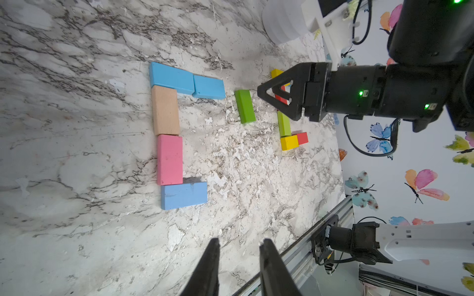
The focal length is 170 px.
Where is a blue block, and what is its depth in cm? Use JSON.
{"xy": [167, 76], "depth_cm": 22.7}
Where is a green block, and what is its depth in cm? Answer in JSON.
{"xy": [242, 94], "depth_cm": 32.2}
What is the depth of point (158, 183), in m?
0.209
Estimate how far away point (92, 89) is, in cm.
18.3
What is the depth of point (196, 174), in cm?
25.4
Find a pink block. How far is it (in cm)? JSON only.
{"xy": [168, 143], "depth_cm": 21.4}
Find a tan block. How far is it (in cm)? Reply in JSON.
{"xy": [163, 95], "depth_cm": 22.1}
